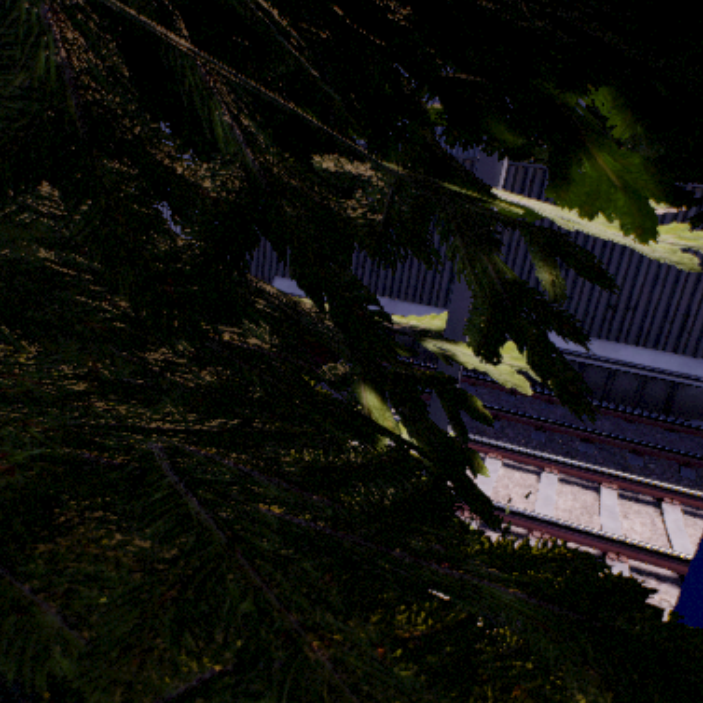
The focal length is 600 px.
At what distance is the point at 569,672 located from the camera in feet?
2.35

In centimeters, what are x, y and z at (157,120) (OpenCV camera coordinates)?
(-146, -170, 481)

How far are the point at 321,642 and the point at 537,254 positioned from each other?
1.91m

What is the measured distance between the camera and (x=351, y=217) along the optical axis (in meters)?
1.86

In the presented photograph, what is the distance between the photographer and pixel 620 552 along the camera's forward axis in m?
5.80

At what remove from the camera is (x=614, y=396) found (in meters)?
9.49

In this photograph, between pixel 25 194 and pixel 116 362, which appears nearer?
pixel 116 362

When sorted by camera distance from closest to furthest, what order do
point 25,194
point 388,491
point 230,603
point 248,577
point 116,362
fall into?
point 230,603
point 248,577
point 388,491
point 116,362
point 25,194

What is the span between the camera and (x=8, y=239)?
66.9 inches

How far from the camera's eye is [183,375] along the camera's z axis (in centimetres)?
147

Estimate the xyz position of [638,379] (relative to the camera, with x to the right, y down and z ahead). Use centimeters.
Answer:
(451, 49, 933)

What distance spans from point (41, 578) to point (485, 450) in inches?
321

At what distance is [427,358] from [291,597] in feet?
32.5

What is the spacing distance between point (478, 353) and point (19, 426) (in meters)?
1.22

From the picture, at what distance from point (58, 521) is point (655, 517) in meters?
8.00

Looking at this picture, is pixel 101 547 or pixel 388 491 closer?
pixel 101 547

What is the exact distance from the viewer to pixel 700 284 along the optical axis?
8961 mm

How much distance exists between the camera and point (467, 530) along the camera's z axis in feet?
5.38

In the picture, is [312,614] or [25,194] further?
[25,194]

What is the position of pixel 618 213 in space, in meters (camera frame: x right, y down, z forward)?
(1.13, -0.57, 2.62)

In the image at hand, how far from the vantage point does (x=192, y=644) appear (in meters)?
0.56

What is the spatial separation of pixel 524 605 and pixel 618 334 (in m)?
9.45

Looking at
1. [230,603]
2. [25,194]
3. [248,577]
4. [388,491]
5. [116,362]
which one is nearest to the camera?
[230,603]
